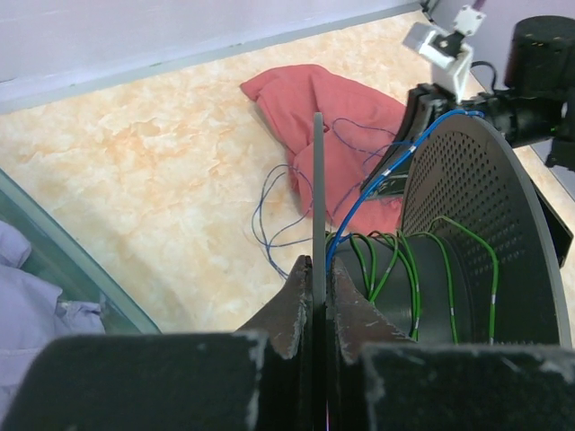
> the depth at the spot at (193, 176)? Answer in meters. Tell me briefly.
Close to 0.530 meters.
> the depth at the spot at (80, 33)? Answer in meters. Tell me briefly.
Close to 0.509 meters.
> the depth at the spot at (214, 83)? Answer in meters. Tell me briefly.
Close to 0.600 meters.
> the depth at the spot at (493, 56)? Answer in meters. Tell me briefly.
Close to 0.804 meters.
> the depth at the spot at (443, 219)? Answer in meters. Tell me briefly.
Close to 0.179 meters.
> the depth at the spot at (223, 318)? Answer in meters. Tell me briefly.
Close to 0.468 meters.
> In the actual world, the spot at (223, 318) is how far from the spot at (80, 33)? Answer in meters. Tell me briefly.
Roughly 0.399 meters.
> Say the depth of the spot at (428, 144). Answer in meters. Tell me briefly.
The spot at (428, 144) sits about 0.205 meters away.
